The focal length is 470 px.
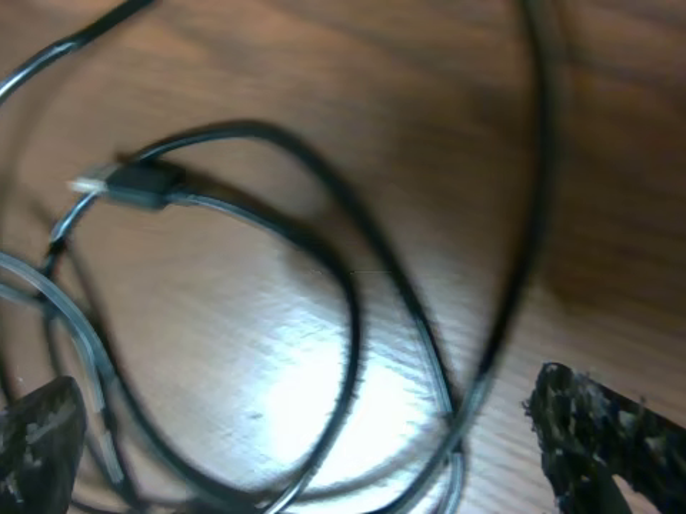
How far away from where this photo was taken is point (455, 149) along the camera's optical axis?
0.414 ft

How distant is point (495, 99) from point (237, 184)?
0.254ft

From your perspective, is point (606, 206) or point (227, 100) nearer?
point (606, 206)

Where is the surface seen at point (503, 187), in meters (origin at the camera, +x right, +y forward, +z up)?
(0.041, 0.124, 0.018)

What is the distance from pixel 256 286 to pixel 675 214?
0.365 feet

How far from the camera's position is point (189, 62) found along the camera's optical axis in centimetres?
14.4

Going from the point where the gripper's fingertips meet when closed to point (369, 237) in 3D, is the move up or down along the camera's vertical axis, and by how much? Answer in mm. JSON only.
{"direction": "up", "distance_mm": 40}

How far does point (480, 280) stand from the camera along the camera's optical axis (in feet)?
0.42

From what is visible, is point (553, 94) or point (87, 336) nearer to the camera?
point (553, 94)

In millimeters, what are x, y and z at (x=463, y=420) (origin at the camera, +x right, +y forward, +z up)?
(34, 135, -46)

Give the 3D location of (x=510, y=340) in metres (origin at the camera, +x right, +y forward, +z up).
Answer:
(0.044, 0.128, -0.022)

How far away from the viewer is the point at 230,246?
14.9cm

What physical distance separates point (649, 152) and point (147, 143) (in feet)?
0.47

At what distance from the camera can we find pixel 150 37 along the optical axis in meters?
0.15

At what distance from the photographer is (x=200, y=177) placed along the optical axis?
0.15 metres

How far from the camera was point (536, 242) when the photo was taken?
0.12 meters

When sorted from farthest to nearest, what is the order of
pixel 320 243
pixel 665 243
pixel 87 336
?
pixel 87 336 → pixel 320 243 → pixel 665 243

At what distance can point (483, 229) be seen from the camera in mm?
127

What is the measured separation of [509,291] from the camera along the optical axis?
0.13 metres

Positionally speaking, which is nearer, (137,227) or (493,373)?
(493,373)

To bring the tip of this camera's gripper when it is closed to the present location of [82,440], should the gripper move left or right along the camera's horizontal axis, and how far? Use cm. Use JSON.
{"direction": "left", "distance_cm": 4.5}

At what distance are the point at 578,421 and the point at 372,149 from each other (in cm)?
8.3

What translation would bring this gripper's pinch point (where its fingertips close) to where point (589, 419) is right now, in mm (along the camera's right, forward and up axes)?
(50, -15, 8)

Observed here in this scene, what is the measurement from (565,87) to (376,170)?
50 millimetres

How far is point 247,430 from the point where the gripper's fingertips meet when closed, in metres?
0.07

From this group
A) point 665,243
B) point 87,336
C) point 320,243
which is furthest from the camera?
point 87,336
